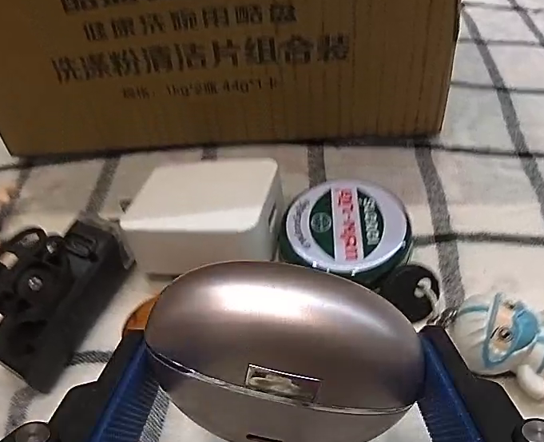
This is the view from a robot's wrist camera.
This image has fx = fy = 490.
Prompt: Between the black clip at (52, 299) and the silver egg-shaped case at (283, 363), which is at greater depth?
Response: The black clip

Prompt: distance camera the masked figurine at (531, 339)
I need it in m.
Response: 0.134 m

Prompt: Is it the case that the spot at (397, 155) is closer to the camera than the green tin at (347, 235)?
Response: No

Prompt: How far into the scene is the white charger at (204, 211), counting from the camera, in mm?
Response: 172 mm

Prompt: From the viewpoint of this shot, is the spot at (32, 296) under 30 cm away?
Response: Yes

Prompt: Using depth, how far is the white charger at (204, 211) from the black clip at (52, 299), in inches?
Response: 2.5 in

